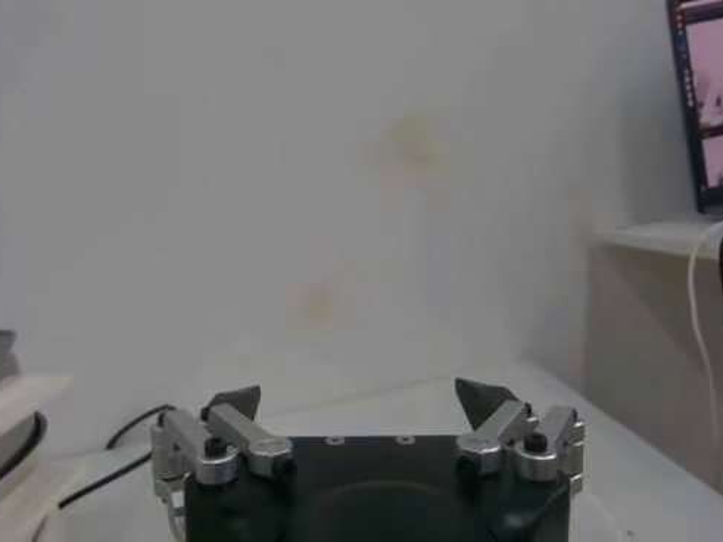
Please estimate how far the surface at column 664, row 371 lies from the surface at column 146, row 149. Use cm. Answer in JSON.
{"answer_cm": 78.3}
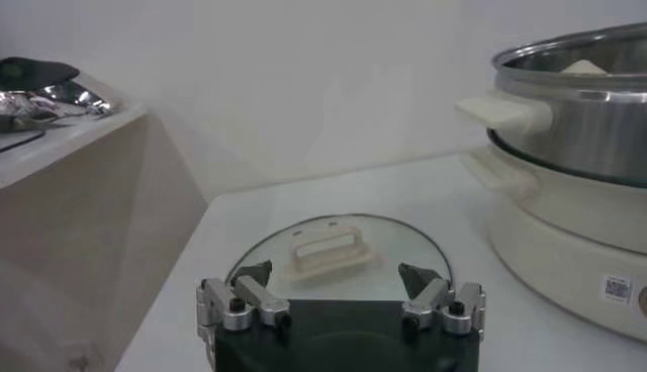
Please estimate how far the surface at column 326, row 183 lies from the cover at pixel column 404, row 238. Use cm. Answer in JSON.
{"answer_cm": 23.1}
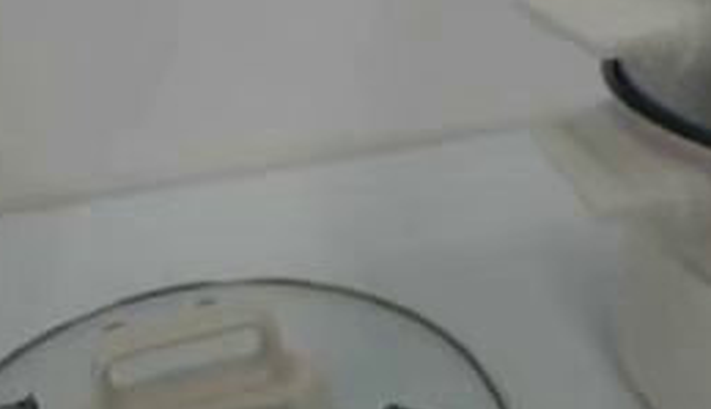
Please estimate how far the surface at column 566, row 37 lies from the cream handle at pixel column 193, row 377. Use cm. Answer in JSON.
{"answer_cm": 21.7}
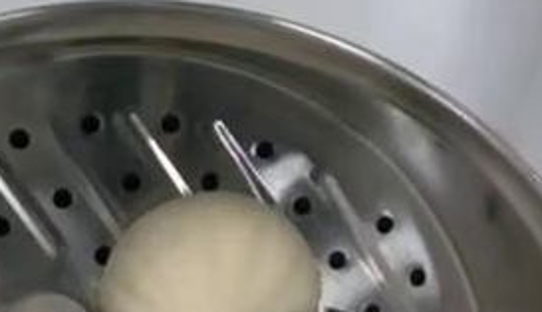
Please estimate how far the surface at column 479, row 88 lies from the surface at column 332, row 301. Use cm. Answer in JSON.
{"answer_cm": 22.9}
